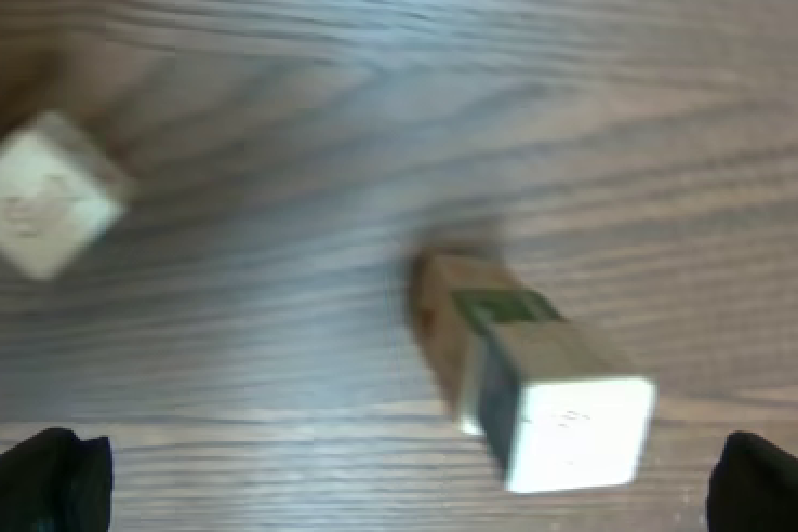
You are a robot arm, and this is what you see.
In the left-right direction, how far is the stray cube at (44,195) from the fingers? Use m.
Left 0.085 m
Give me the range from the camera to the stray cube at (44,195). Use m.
About 0.175 m
